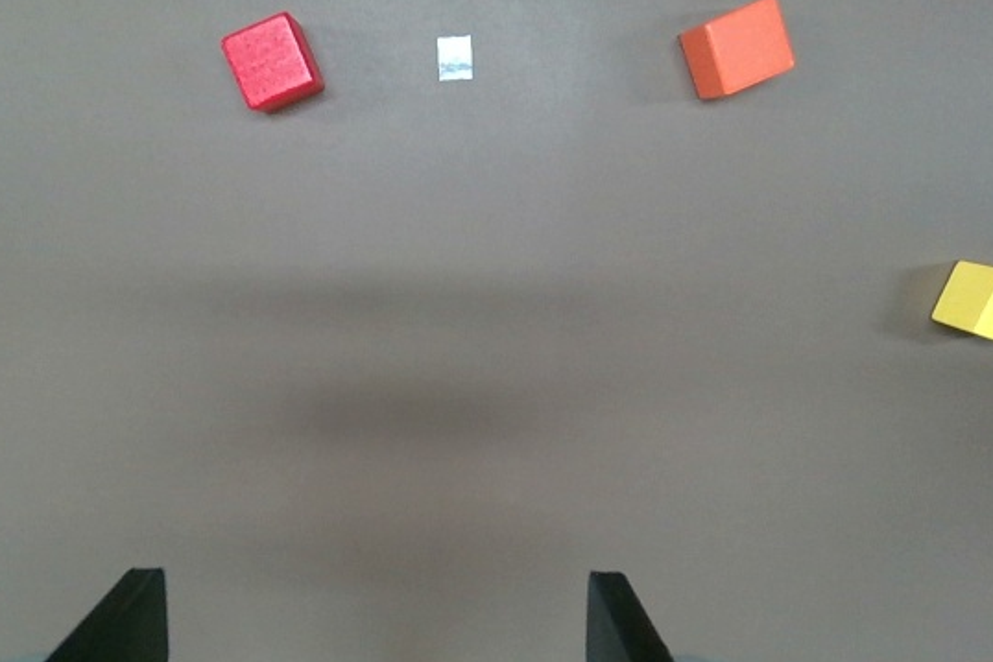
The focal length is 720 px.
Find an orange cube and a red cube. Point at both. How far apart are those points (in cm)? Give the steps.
Orange cube: pixel (737, 48), depth: about 47.1 cm
Red cube: pixel (272, 65), depth: about 47.0 cm
Gap in the image plane: about 30.8 cm
Depth gap = 47.1 - 47.0 = 0.1 cm
Distance = sqrt(gap in the image plane^2 + depth gap^2) = sqrt(30.8^2 + 0.1^2) = 30.8 cm
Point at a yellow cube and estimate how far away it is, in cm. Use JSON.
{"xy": [971, 303], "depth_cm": 53.1}
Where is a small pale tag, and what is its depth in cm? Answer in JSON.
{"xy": [456, 59], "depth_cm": 51.3}
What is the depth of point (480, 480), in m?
0.591
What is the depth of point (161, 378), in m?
0.569
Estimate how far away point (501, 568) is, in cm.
61.2
